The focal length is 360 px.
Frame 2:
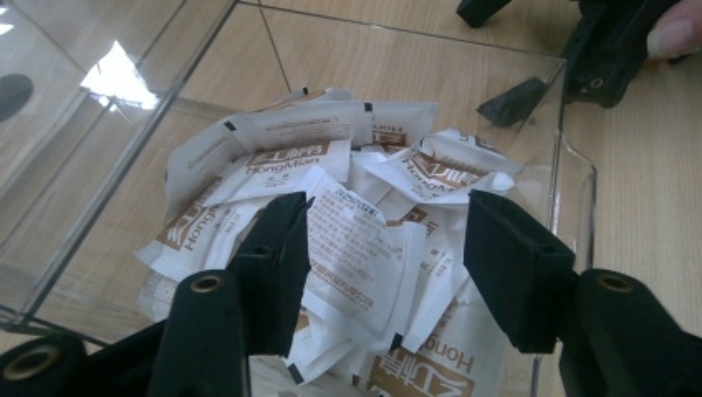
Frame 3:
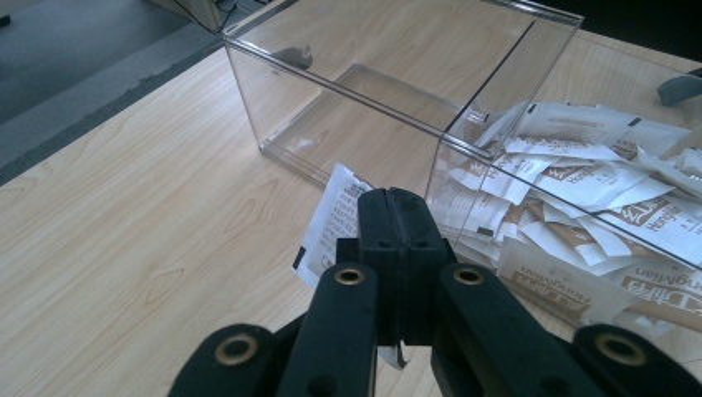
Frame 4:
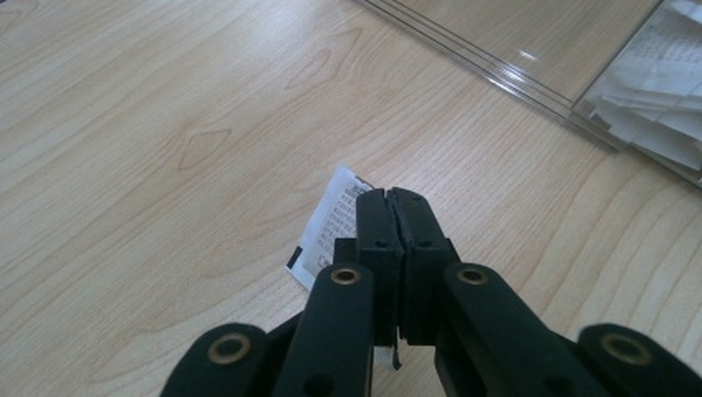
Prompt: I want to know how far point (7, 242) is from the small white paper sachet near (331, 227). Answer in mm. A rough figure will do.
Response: 147

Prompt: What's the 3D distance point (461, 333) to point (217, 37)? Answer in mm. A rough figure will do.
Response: 214

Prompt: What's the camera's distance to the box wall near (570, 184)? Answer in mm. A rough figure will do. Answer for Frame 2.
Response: 121

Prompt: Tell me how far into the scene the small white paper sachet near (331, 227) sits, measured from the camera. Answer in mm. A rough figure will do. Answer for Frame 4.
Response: 136

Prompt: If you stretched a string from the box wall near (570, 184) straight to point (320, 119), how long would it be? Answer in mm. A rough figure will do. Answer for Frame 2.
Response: 110

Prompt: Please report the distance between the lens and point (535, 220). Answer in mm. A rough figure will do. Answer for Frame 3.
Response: 230

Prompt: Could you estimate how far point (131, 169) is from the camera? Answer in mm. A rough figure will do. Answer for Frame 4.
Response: 173

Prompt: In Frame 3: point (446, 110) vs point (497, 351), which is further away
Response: point (446, 110)

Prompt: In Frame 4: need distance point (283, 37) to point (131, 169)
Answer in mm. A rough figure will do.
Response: 111

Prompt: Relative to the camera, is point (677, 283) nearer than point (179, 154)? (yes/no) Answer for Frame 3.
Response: Yes

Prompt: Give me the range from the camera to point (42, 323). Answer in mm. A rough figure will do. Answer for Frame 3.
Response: 234

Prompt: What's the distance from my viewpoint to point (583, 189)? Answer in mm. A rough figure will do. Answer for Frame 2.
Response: 122

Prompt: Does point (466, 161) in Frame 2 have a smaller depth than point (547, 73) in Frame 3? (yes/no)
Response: Yes

